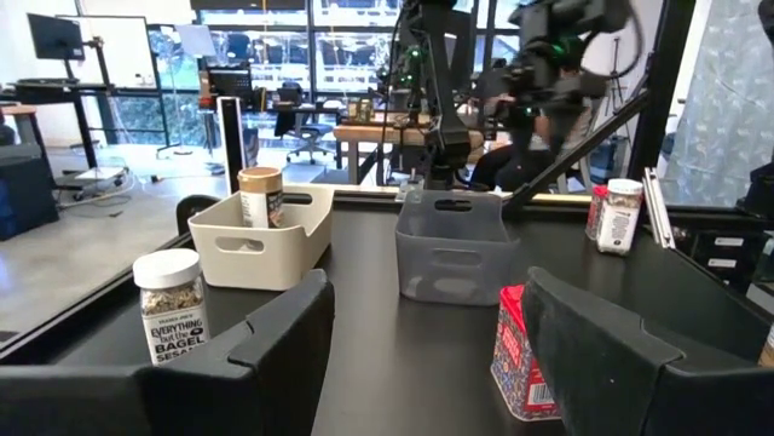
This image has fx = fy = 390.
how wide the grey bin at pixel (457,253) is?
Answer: Edge to edge, the grey bin at pixel (457,253) spans 14.0 cm.
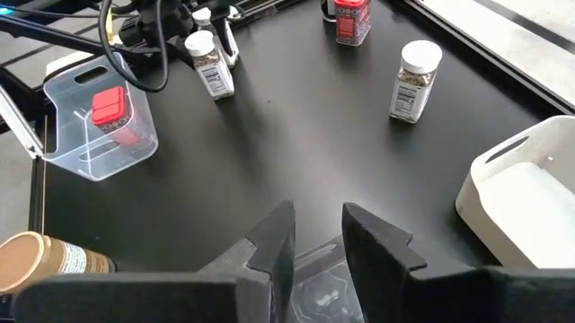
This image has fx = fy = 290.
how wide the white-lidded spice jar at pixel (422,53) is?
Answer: Edge to edge, the white-lidded spice jar at pixel (422,53) spans 4.3 cm.
